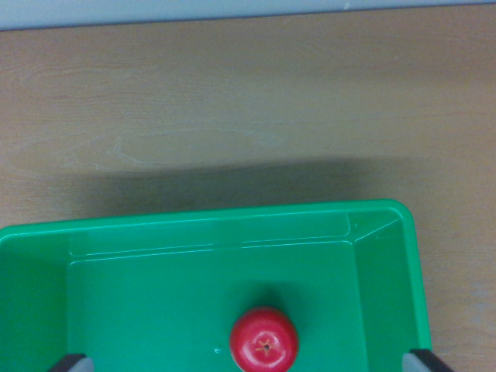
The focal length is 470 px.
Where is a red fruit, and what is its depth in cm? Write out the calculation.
Pixel: (264, 336)
Edge pixels: (230, 339), (297, 339)
Span in pixels = 297 − 230 = 67 px
Actual span ≈ 7.2 cm
Depth = focal length × actual span / span in pixels = 470 × 7.2 / 67 = 50.5 cm
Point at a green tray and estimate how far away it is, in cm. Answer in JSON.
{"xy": [138, 292], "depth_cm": 56.6}
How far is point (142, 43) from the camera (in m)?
0.620
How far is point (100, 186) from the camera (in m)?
0.588
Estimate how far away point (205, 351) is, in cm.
55.7
